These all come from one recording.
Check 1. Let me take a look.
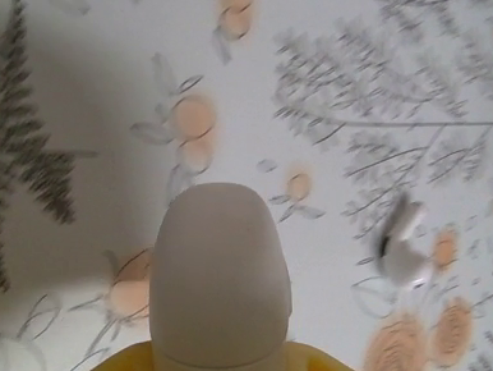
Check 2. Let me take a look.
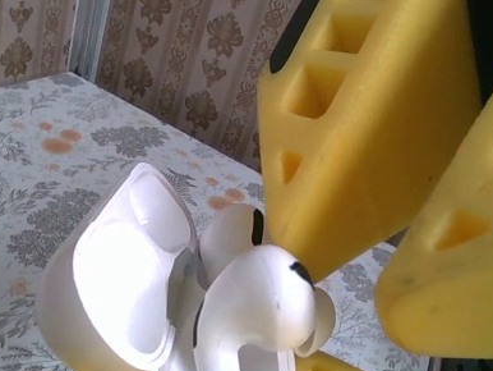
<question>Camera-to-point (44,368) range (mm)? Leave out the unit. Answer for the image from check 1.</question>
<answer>106</answer>
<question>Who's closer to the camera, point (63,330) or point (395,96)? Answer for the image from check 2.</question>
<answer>point (63,330)</answer>
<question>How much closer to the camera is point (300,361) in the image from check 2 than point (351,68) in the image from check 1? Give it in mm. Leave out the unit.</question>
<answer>90</answer>
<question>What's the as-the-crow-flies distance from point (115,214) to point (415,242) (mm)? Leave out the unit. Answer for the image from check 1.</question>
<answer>127</answer>
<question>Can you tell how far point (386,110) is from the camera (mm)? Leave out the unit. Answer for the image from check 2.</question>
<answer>85</answer>
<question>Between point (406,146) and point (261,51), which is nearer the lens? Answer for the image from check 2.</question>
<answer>point (406,146)</answer>
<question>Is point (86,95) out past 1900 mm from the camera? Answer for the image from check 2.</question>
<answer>No</answer>
